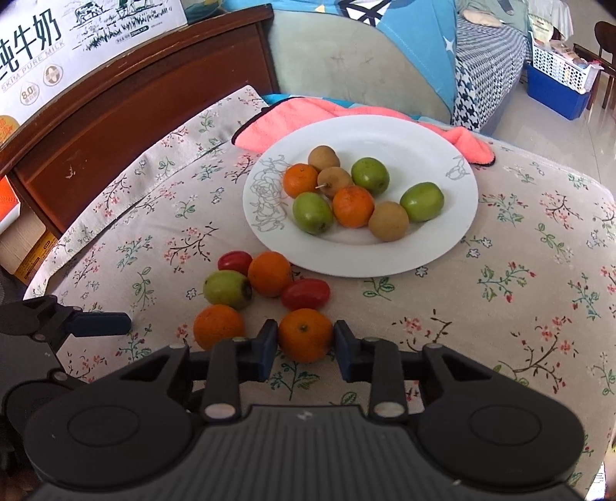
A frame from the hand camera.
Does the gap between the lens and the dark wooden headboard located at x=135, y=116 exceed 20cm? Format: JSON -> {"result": true}
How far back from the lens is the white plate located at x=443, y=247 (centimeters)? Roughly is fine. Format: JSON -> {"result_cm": 18}
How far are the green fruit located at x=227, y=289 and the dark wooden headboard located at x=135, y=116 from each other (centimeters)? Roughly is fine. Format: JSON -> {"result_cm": 30}
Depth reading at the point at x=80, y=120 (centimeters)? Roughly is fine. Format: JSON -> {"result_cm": 24}
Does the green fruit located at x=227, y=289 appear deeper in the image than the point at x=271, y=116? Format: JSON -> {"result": false}
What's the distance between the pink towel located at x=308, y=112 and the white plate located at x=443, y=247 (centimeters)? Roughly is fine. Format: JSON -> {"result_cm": 23}
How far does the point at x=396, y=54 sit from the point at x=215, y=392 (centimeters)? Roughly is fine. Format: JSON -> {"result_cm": 41}
